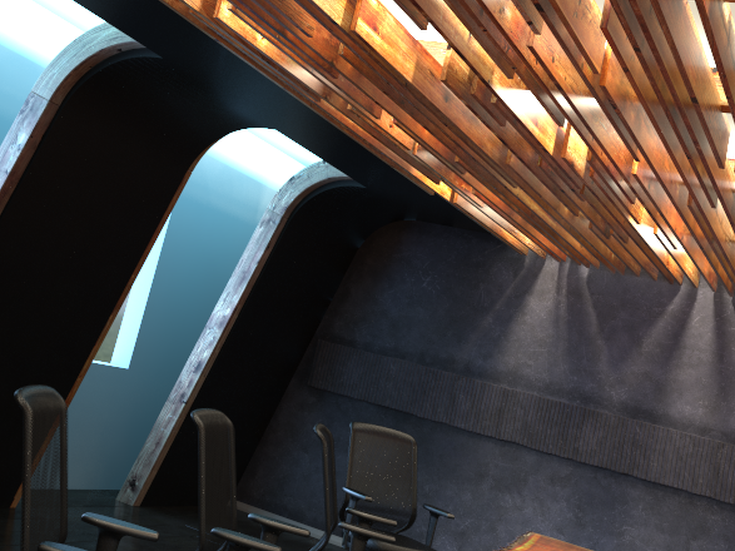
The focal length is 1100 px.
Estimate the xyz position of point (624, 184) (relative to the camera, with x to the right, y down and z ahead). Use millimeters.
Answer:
(1470, -530, 6478)

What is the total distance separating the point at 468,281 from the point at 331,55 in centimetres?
566

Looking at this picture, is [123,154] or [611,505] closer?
[123,154]

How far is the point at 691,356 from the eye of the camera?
978 centimetres

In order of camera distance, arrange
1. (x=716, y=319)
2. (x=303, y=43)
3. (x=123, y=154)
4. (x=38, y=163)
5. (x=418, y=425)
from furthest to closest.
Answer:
(x=418, y=425) > (x=716, y=319) > (x=123, y=154) > (x=38, y=163) > (x=303, y=43)

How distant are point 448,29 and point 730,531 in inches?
252

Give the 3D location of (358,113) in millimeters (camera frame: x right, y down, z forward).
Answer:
(-44, -909, 6191)

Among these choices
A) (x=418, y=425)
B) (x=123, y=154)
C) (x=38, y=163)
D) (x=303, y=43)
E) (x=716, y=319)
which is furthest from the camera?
(x=418, y=425)

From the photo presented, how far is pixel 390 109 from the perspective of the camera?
5882 millimetres

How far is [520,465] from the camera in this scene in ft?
33.4

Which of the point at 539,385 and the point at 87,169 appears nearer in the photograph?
the point at 87,169

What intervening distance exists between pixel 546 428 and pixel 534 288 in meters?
1.22

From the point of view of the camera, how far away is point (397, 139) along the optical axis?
259 inches

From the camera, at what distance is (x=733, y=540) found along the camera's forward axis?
31.1 feet

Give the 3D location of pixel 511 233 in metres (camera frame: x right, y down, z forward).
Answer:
(1.18, -0.35, 9.24)

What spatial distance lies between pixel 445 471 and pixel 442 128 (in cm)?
501

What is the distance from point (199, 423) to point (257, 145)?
675 centimetres

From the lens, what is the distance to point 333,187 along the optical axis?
376 inches

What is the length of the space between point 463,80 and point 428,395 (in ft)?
18.6

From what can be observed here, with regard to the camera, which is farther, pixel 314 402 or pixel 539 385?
pixel 314 402

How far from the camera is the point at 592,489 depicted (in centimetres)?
992

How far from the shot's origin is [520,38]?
432 cm

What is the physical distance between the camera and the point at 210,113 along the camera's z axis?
297 inches
